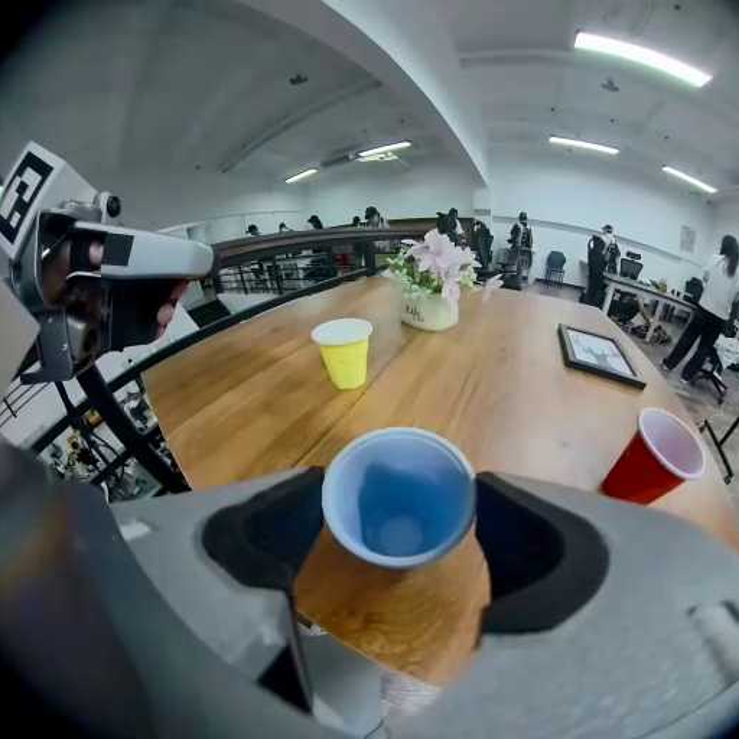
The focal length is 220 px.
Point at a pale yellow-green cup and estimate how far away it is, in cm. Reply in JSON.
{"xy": [350, 368], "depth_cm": 26.9}
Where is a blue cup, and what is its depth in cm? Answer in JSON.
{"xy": [397, 491], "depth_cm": 10.9}
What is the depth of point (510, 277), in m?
2.28
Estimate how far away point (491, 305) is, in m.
0.61
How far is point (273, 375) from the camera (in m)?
0.32
